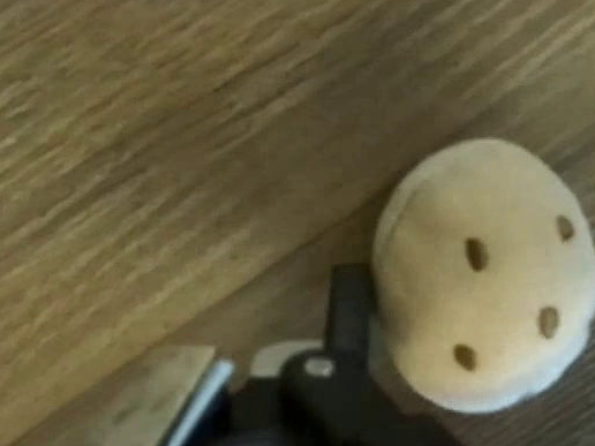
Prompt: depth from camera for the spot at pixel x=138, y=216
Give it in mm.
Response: 167 mm

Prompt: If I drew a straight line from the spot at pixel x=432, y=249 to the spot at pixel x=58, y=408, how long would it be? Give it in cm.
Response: 8.5 cm

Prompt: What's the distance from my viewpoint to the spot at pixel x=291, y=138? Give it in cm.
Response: 16.5 cm

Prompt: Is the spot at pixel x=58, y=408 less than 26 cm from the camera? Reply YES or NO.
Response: YES

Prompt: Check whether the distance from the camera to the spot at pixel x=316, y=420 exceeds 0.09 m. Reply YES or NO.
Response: YES

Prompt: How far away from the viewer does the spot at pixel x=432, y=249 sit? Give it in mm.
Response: 150 mm

